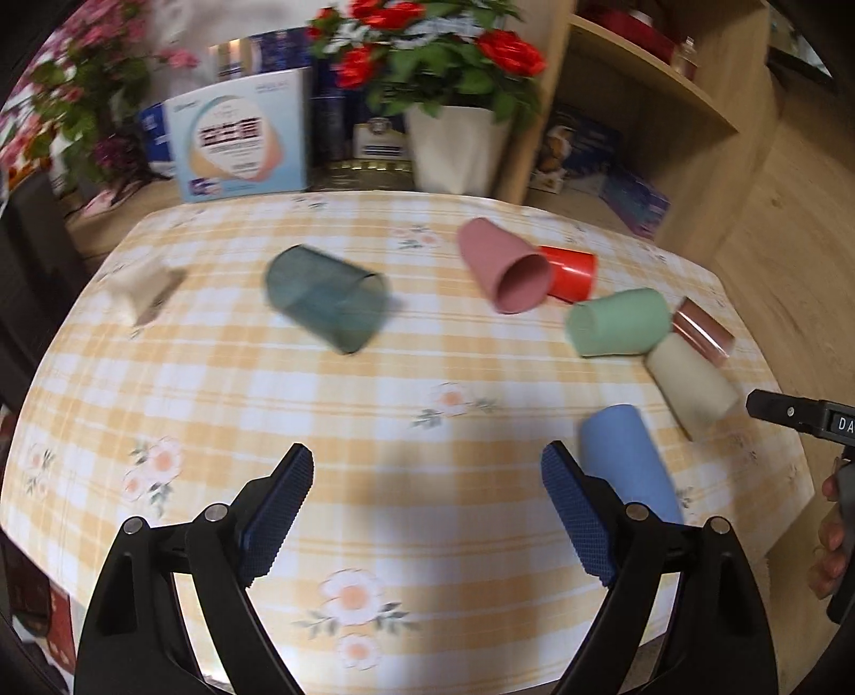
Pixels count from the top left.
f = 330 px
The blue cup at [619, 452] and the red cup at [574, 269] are 0.203 metres apart.
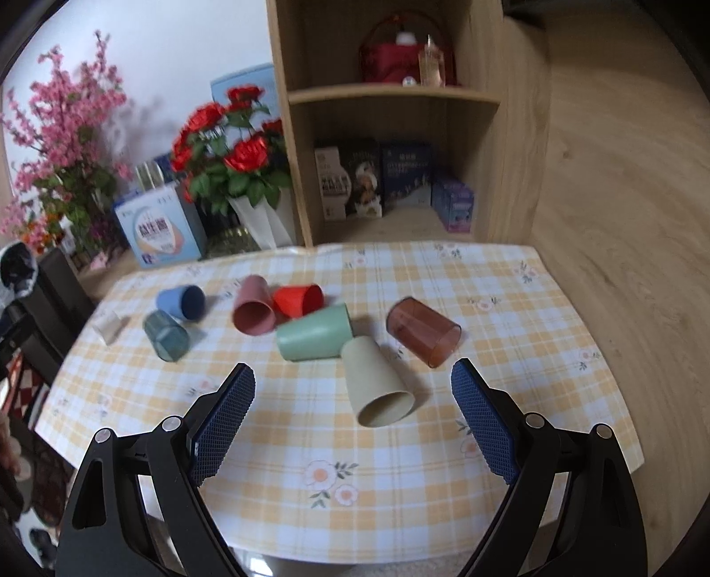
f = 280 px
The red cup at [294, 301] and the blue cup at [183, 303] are 0.234 metres apart.
